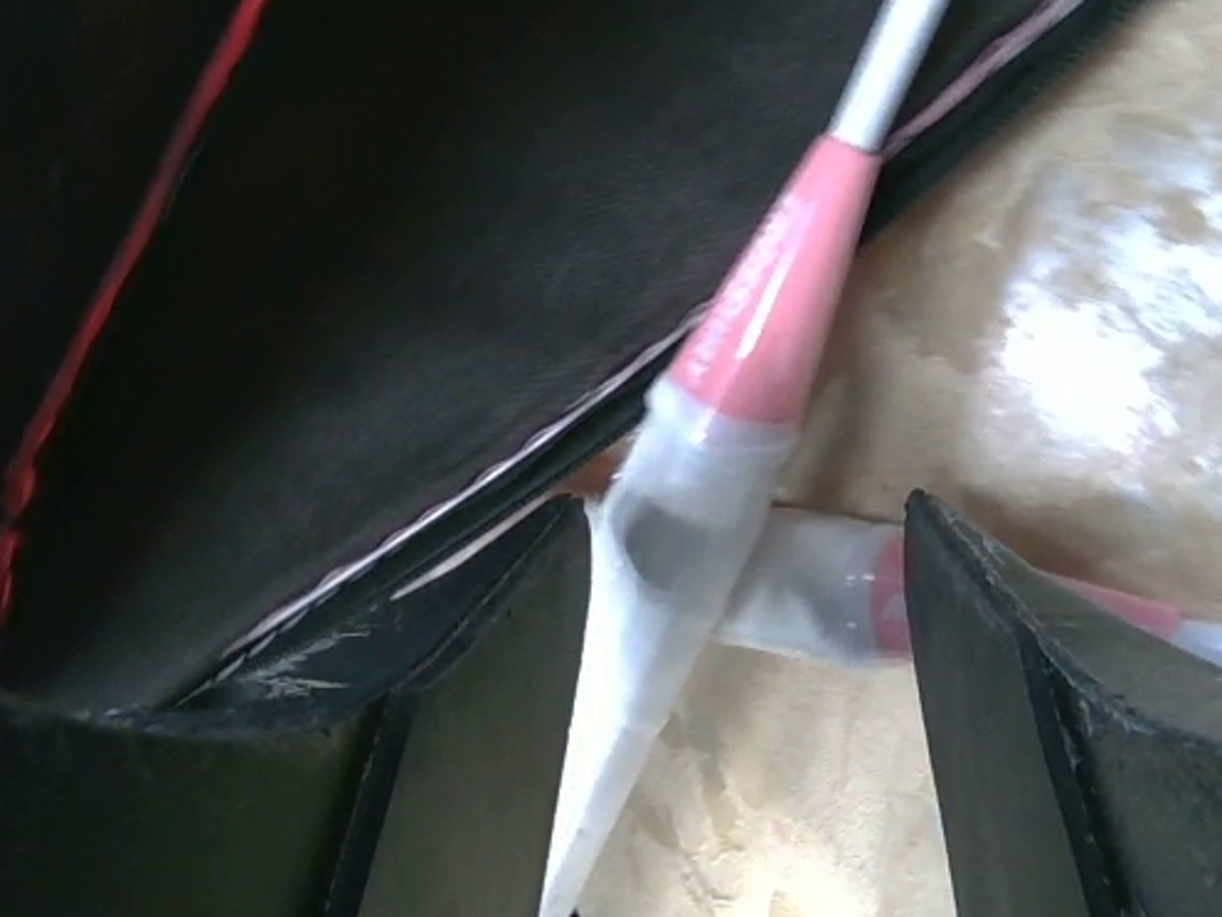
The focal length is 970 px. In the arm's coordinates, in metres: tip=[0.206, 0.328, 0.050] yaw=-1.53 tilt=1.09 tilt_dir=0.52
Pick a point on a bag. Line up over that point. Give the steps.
Bag: at (215, 568)
Spot straight below the gripper: (759, 512)
Offset right in the picture ≈ -0.151 m
Offset up in the picture ≈ -0.021 m
Picture right, in the arm's axes = (cos(yaw), sin(yaw)) = (cos(-1.53), sin(-1.53)) = (0.041, -0.999)
Picture up, in the arm's axes = (-sin(yaw), cos(yaw)) = (0.999, 0.041)
Move = offset right · picture right + offset up · picture up = -0.151 · (0.041, -0.999) + (-0.021) · (0.999, 0.041) = (-0.027, 0.150) m
New position = tip + move = (0.206, 0.328) + (-0.027, 0.150) = (0.179, 0.478) m
Distance to move = √((-0.027)² + 0.150²) = 0.152 m
Lined up already (within 0.02 m)? 0.152 ≥ 0.02, so no
